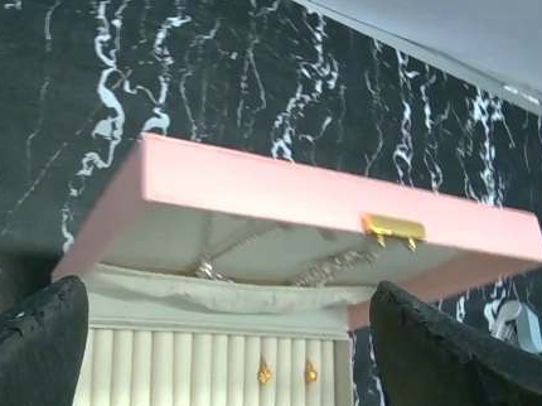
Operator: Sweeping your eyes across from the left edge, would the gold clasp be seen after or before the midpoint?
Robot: After.
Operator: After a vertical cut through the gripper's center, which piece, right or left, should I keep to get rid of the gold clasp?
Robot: Left.
